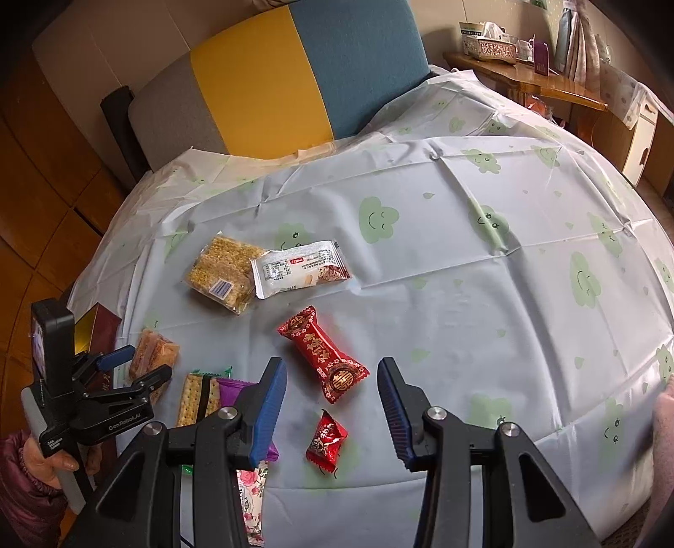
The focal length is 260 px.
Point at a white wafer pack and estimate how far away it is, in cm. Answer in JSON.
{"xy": [316, 263], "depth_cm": 24.4}
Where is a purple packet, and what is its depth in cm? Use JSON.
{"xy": [230, 387], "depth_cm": 19.4}
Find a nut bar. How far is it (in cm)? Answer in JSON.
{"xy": [338, 369], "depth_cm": 18.8}
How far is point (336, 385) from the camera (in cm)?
18.6
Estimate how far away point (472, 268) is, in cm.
21.2
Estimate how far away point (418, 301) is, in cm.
21.3
